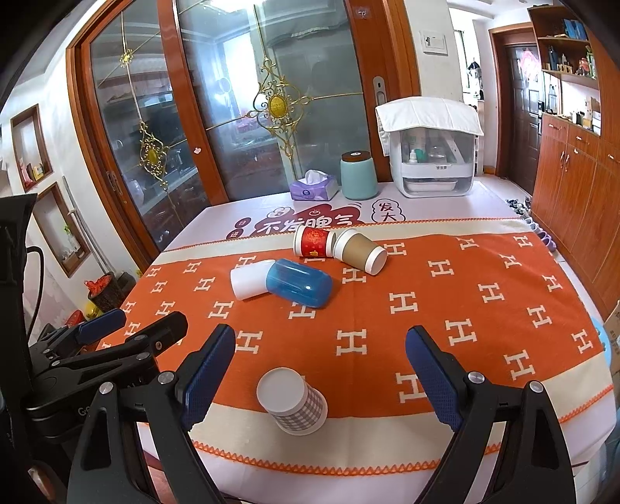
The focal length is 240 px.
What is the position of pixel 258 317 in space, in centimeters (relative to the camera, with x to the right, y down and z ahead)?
(-11.3, 9.2, 41.5)

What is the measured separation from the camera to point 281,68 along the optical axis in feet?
1.944

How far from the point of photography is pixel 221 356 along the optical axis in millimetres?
96

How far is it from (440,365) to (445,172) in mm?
661

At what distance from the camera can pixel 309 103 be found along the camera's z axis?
67.4 cm

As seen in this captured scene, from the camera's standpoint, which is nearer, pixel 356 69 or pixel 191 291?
pixel 191 291

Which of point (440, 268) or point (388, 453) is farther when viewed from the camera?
point (440, 268)

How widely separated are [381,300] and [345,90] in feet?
2.259

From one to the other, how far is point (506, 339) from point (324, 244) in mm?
384

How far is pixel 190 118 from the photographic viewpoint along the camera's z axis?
68.1 centimetres

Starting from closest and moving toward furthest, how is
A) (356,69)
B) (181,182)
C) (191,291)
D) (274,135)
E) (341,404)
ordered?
(341,404) < (191,291) < (356,69) < (274,135) < (181,182)

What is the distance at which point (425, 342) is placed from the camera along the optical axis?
97mm

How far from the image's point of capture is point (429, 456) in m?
0.191

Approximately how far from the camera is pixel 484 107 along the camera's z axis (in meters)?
1.887

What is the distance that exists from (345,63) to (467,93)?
2.440m

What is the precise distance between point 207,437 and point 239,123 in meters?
0.917

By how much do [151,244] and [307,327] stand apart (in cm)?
129.1

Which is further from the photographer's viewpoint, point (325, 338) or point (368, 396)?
point (325, 338)

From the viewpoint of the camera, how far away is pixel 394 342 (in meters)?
0.329

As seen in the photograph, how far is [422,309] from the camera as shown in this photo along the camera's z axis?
1.191ft

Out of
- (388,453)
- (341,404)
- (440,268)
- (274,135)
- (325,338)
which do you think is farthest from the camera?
(274,135)

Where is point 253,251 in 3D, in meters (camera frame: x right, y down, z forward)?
(-0.168, -0.037, 0.583)

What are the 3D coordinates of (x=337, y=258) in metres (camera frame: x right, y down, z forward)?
(0.033, -0.015, 0.464)
